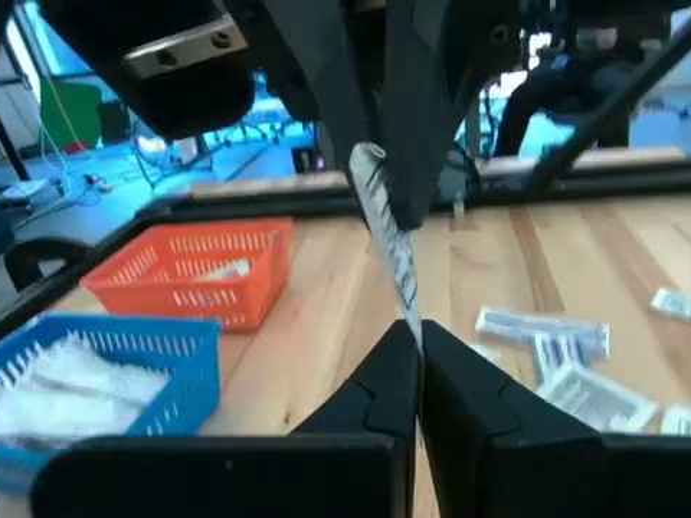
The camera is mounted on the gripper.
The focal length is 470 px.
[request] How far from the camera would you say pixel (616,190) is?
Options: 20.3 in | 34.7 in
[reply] 20.3 in
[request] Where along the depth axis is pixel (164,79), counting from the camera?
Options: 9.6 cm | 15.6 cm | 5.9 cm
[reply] 15.6 cm
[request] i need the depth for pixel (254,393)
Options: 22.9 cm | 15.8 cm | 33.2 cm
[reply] 33.2 cm
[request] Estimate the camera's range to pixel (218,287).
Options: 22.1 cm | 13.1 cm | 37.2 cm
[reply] 37.2 cm
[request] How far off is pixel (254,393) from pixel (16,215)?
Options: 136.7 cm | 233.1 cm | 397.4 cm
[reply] 397.4 cm
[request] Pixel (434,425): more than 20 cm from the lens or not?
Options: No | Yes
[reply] No
